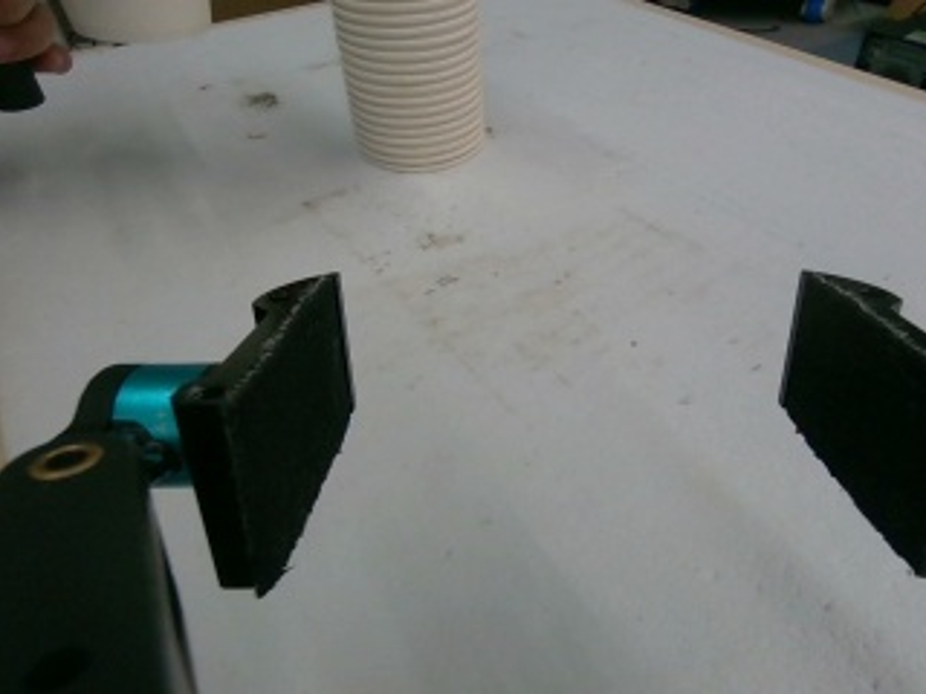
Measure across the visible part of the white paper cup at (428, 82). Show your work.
Real span ≈ 6.9 cm
Edges: (347, 87), (483, 79)
Apparent span = √((483 − 347)² + (87 − 79)²) = 136 px
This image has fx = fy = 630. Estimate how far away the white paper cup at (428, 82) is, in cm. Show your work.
Distance = focal length × real span / apparent span = 630 × 6.9 / 136 = 32.0 cm
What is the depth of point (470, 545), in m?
0.178
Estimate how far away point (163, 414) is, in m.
0.079
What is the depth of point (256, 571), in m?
0.074
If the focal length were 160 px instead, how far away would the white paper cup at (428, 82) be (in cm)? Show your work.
Distance = focal length × real span / apparent span = 160 × 6.9 / 136 = 8.1 cm
